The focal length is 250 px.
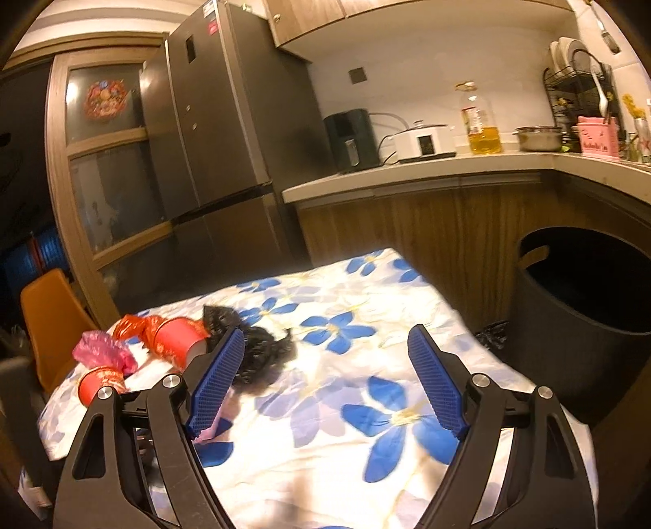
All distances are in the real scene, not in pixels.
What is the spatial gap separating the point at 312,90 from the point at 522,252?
1.415 m

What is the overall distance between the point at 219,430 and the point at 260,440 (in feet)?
0.155

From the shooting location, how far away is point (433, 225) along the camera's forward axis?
0.775m

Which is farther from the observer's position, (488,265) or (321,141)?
(321,141)

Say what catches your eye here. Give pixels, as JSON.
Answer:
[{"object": "black bin", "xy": [586, 309]}]

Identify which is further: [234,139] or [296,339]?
[234,139]

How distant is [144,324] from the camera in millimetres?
304

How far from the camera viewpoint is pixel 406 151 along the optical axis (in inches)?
36.48

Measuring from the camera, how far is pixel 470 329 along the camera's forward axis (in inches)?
34.49

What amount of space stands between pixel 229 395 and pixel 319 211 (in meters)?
0.795

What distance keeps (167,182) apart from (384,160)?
113.0cm

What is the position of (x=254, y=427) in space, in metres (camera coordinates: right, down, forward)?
(-0.062, 0.145, 0.187)

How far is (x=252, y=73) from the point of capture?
76.7cm

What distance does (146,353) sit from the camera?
33.7 cm

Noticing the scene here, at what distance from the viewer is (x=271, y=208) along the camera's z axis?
891 mm

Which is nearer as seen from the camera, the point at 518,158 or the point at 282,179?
the point at 518,158

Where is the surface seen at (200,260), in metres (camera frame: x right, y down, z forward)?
(-0.638, -0.030, 1.189)

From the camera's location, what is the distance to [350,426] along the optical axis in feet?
0.575
